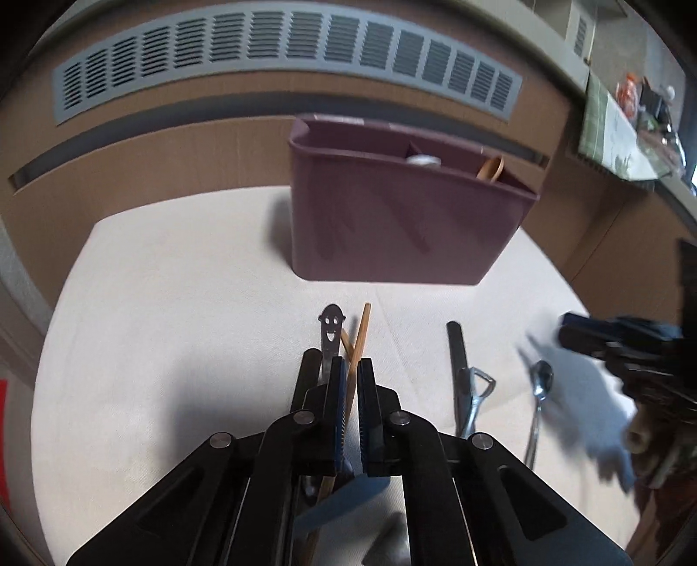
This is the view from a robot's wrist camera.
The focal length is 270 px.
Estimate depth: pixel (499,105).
Its depth is about 25.9 centimeters.
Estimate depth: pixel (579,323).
Its depth is about 14.5 centimeters.
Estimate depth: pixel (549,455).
Its depth is about 13.1 centimeters.
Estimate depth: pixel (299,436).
Its depth is about 6.9 centimeters.
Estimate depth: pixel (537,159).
Its depth is about 35.0 centimeters.
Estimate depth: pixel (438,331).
Its depth is about 19.3 centimeters.
